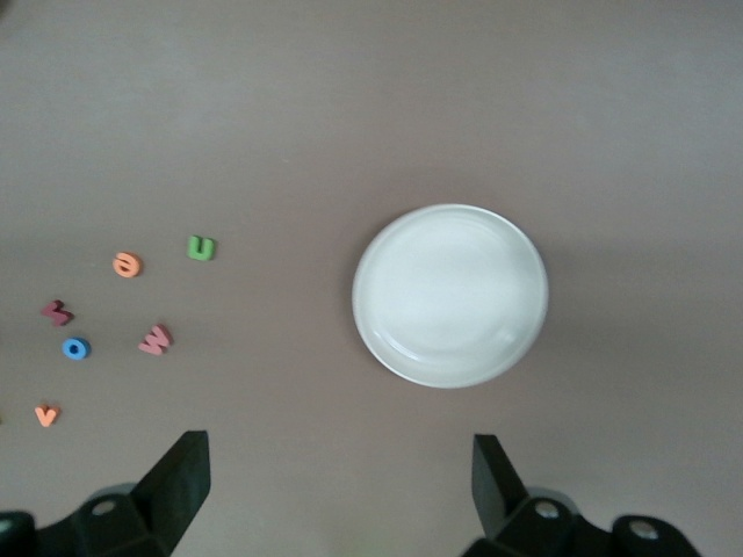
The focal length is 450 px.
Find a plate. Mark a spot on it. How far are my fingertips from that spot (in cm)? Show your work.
Where the fingertips would meet: pixel (344, 443), depth ≈ 16.4 cm
Plate: pixel (449, 283), depth ≈ 47.9 cm
Forward = object depth - fingertip depth = 47.9 - 16.4 = 31.5 cm
Right of the fingertips ≈ 9.1 cm
Down from the fingertips ≈ -5.6 cm
Total distance = sqrt(forward^2 + right^2 + down^2) = sqrt(31.5^2 + 9.1^2 + (-5.6)^2) = 33.3 cm
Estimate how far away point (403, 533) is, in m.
0.58
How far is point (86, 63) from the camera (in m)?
0.43
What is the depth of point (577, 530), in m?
0.10
